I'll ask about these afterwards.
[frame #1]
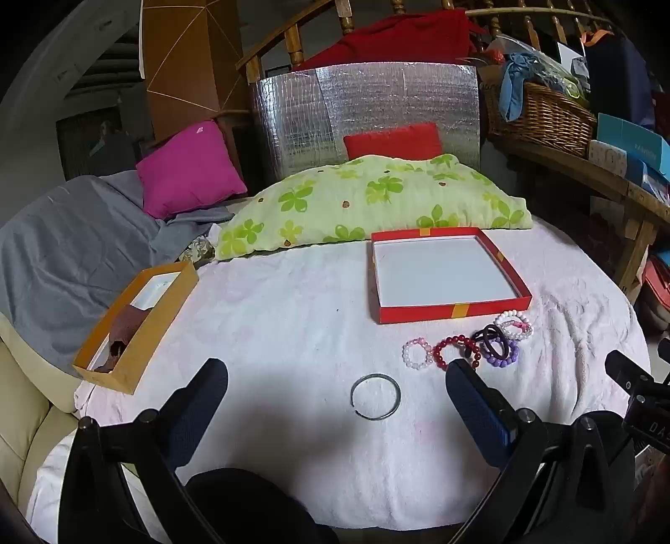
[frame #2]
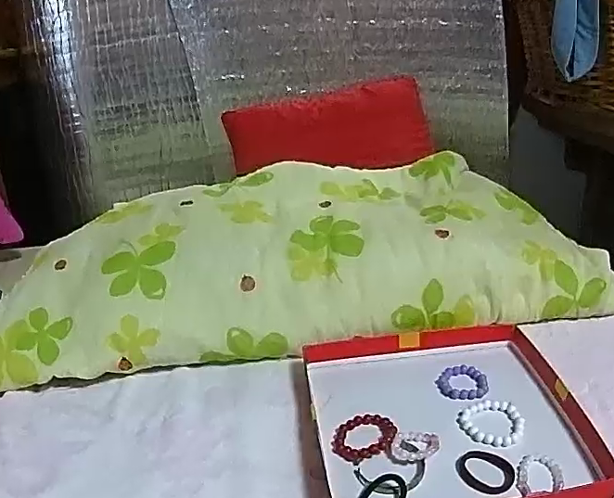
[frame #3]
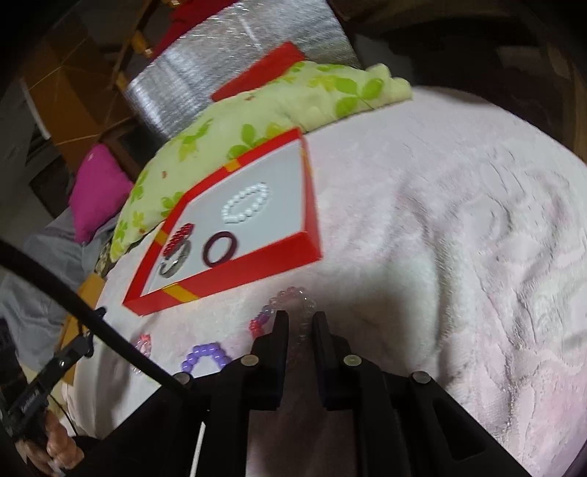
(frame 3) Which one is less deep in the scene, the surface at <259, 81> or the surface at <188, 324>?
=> The surface at <188, 324> is closer to the camera.
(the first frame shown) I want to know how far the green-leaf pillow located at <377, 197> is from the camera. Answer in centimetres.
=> 59.8 cm or so.
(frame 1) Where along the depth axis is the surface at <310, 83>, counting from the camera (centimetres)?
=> Roughly 85.3 cm.
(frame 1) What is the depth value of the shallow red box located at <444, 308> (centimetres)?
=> Looks like 35.5 cm.
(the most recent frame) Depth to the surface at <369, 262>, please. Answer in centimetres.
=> I'd say 14.4 cm.
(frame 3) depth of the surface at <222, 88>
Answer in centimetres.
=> Around 70.9 cm.
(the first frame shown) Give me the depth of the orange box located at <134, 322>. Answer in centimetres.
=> 39.3 cm.
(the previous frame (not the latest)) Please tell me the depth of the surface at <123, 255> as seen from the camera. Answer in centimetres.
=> The camera is 69.5 cm from the surface at <123, 255>.
